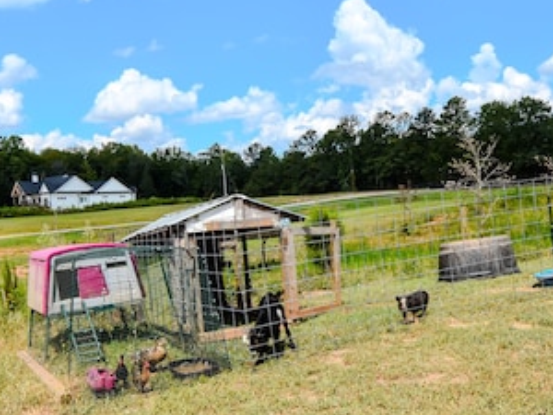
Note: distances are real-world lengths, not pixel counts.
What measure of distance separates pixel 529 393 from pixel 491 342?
1710mm

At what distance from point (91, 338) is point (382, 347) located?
15.9 feet

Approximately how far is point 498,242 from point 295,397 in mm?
8197

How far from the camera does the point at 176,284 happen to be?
7.98 m

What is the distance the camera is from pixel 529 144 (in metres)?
61.9

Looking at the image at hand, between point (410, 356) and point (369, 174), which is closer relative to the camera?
point (410, 356)

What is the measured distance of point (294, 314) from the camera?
8.03 m

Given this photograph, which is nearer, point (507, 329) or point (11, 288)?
point (507, 329)

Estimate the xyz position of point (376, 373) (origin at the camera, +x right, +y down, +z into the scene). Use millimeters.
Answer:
(1061, 1749, 6107)

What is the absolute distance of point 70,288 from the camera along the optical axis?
8.59m

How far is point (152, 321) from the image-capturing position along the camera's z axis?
921 cm

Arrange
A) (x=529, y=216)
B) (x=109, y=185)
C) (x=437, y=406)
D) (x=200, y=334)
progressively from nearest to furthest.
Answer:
(x=437, y=406)
(x=200, y=334)
(x=529, y=216)
(x=109, y=185)

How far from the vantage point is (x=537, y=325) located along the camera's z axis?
725cm

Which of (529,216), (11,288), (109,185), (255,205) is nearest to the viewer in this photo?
(255,205)

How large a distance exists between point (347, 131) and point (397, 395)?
68446 millimetres

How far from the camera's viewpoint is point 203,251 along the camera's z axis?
8.53m

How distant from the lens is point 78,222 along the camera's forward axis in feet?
148

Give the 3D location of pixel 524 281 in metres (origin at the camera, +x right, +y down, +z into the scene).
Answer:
(4.59, 1.37, 10.74)

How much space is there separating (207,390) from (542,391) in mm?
3247

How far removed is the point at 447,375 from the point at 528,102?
64146mm

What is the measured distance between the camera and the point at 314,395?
5.65 metres

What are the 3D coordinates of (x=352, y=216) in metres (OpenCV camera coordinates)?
(2.80, 0.37, 21.55)

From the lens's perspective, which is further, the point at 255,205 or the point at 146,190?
the point at 146,190
